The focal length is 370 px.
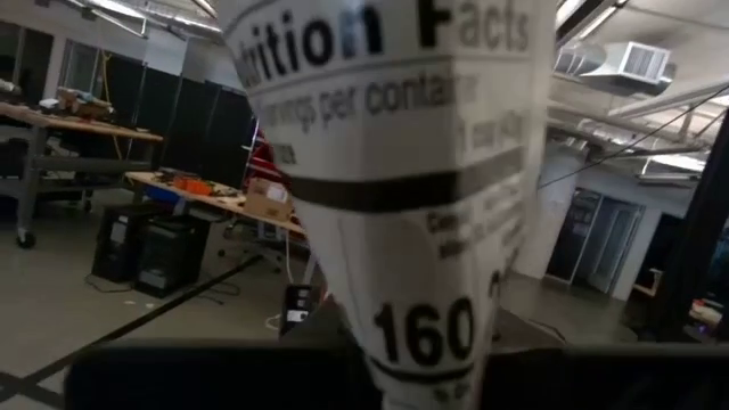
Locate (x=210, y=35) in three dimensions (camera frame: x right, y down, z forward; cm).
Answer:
(-199.6, -219.5, 466.0)

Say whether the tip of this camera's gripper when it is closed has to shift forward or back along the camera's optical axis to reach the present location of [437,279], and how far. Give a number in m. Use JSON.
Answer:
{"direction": "back", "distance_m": 0.052}

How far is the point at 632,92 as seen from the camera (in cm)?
362.5

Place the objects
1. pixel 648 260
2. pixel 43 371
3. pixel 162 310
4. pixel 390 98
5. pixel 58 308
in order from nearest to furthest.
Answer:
pixel 390 98 < pixel 43 371 < pixel 58 308 < pixel 162 310 < pixel 648 260

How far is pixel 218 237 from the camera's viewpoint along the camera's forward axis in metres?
4.295

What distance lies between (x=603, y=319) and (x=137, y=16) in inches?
285.72

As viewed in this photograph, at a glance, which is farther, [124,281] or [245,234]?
[245,234]

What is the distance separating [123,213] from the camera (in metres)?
2.802

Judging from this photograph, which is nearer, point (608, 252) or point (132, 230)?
point (132, 230)

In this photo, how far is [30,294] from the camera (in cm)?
236.4

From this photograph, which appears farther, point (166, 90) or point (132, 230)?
point (166, 90)

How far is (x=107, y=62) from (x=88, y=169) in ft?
6.118

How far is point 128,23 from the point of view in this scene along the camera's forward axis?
4.512 m

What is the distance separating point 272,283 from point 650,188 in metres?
5.067

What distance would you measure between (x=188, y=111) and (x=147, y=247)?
2.335m

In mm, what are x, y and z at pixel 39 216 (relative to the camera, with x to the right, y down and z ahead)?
(-3177, 84, 3538)

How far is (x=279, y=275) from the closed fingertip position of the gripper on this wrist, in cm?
398.4

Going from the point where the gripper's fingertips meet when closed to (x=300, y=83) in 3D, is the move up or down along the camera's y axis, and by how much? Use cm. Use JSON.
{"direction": "up", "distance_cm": 3.8}

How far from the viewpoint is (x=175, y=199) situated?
3.214m

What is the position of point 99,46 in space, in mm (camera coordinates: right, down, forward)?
(-3233, -1962, 4412)

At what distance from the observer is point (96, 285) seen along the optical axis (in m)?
2.699

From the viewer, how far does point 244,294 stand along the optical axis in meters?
3.243

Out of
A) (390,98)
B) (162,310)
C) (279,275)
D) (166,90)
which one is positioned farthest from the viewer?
(166,90)

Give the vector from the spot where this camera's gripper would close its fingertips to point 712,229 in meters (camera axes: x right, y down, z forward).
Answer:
(0.481, 0.011, 0.409)

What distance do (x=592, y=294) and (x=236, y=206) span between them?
5339 millimetres

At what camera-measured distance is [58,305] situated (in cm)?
233.6

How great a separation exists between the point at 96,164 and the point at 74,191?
439mm
